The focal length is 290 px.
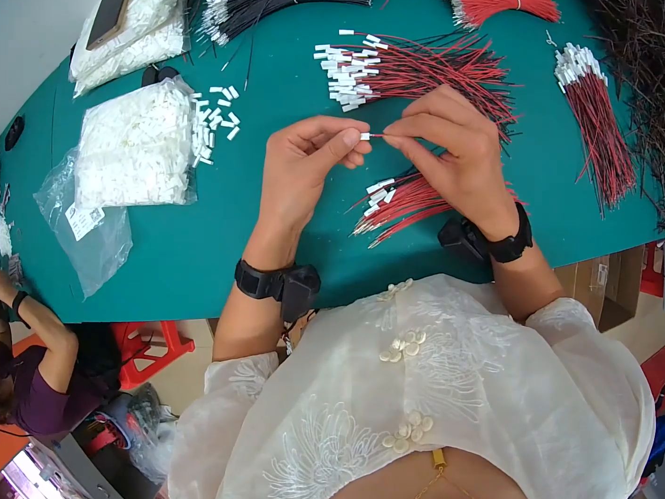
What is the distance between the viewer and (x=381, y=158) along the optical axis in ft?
1.085

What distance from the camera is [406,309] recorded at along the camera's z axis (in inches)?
10.23

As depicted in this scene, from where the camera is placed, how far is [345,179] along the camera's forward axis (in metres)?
0.339

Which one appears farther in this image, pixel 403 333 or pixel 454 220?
pixel 454 220

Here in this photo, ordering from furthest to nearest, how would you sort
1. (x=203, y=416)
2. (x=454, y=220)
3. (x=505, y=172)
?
(x=505, y=172), (x=454, y=220), (x=203, y=416)

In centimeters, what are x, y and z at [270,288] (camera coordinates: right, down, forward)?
(-6.4, 4.0, 29.4)

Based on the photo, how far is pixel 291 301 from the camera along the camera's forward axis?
29.2 centimetres

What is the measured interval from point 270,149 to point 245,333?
8.04 inches

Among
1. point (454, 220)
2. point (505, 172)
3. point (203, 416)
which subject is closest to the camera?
point (203, 416)

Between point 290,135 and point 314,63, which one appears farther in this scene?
point 314,63

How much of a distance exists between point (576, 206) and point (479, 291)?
0.706 ft

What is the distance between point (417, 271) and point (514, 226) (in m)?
0.150

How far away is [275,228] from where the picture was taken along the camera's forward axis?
25.7 cm

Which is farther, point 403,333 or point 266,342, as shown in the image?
point 266,342

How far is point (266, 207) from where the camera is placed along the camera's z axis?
0.840 feet

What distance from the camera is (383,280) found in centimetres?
36.8

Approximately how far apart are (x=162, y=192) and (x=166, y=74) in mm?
194

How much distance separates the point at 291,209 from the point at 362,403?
0.569 feet

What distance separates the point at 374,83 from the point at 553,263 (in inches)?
14.13

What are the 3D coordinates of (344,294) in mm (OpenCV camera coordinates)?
(16, 58, 377)

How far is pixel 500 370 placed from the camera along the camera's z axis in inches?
7.13

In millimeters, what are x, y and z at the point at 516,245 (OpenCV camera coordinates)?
(180, -4, 241)

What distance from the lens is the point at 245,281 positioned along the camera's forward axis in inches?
11.25
